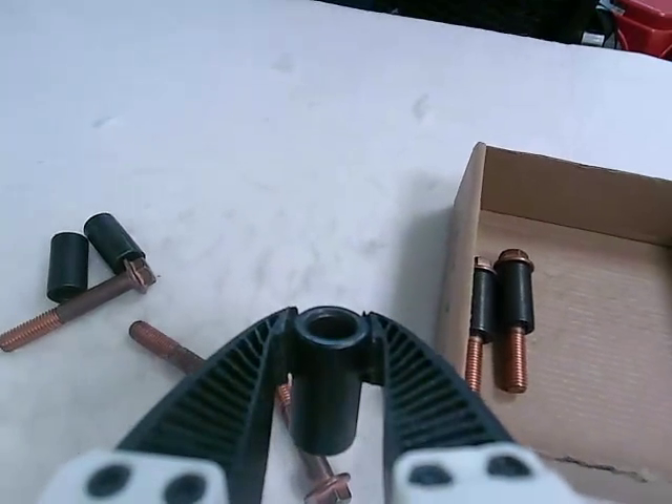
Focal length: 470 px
Prompt: Which one is more in the foreground, point column 620, row 126 or point column 297, row 228?
Response: Point column 297, row 228.

Prompt: From where the camera stands, is point column 229, row 64 or point column 253, row 299 closer?
Response: Point column 253, row 299.

Prompt: How much larger is the depth of point column 622, row 126 than that of point column 648, row 245? Roughly is fine.
Response: 0.07 m.

Prompt: What is the distance between the camera and point column 506, row 320? Roughly is fine.
Response: 0.23 m.

Prompt: Estimate, in the real 3D scene, the distance from point column 253, row 299 to point column 648, row 245. Roughly is fine.
Response: 0.23 m.

Prompt: How far do you reckon point column 297, row 228 is from point column 506, row 320? Roughly is fine.
Response: 0.13 m.

